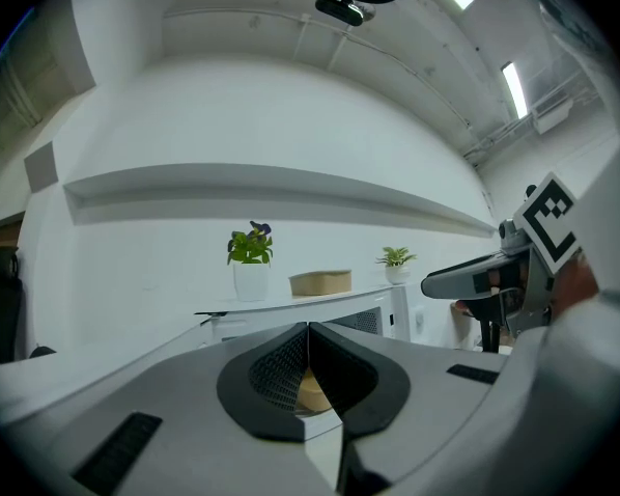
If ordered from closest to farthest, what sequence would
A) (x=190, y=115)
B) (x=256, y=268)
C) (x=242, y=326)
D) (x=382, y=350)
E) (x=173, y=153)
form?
1. (x=382, y=350)
2. (x=242, y=326)
3. (x=256, y=268)
4. (x=173, y=153)
5. (x=190, y=115)

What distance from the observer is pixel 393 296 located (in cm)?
30.1

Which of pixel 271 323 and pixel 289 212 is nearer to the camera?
pixel 271 323

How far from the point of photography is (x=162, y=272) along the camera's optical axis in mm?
478

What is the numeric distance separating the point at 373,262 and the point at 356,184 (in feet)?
1.388

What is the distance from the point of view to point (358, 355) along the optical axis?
63 millimetres

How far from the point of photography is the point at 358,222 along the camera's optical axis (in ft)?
2.783

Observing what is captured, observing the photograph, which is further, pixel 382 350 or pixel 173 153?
pixel 173 153

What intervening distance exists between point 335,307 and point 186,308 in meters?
0.585

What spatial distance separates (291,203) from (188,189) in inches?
19.61

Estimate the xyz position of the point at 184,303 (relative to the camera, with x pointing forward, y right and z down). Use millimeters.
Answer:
(485, -481, 217)

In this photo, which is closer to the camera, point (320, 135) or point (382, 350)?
point (382, 350)

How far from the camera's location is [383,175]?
30.84 inches

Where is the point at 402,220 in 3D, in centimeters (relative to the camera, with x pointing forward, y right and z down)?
(99.9, 65.3, -19.0)

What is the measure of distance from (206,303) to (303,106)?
1132mm

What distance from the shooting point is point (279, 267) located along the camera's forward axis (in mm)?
648

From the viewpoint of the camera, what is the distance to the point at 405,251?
14.14 inches

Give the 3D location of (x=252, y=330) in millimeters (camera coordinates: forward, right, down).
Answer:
(181, -73, 107)

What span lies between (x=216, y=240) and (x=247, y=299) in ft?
1.446

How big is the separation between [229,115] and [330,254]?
0.838 meters

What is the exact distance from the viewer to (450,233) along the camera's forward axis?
1.255 m

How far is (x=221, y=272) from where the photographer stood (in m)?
0.564

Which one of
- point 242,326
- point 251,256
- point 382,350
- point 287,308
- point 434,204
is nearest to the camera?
point 382,350
